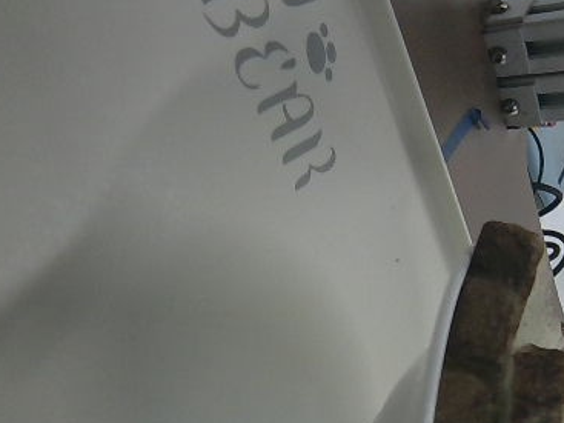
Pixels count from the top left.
> Measure the straight-line distance from pixel (552, 86) to pixel (83, 2). In millimeters, please.
Around 289 millimetres
> which one closer to camera, pixel (83, 2) or pixel (242, 208)?
Pixel (83, 2)
> Pixel (552, 86) and pixel (335, 82): which of them is farther from the lens?
Pixel (552, 86)
> Distance of pixel (377, 271) from the lens, in millimeters?
Around 301 millimetres
> Between pixel (335, 82) and pixel (242, 208), how far is it, in millimeters?
Around 73 millimetres
> What's the camera depth reading for pixel (80, 276), in millimeters?
Around 186 millimetres
